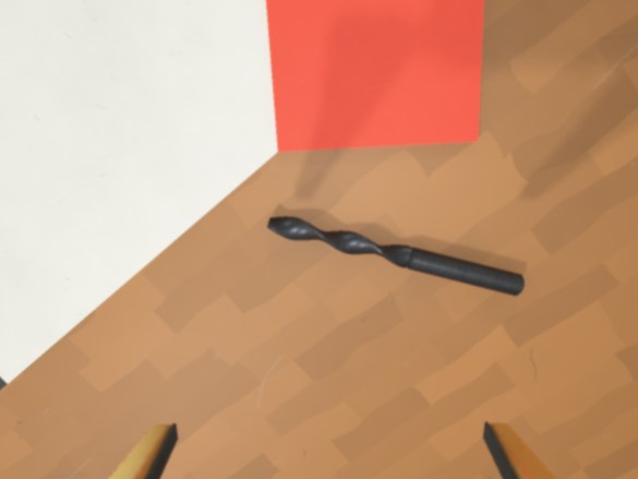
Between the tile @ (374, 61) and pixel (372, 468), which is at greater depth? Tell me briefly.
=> pixel (372, 468)
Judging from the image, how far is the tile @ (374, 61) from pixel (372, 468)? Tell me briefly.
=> approx 20.4 cm
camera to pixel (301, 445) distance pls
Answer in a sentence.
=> It's roughly 22.4 cm from the lens.
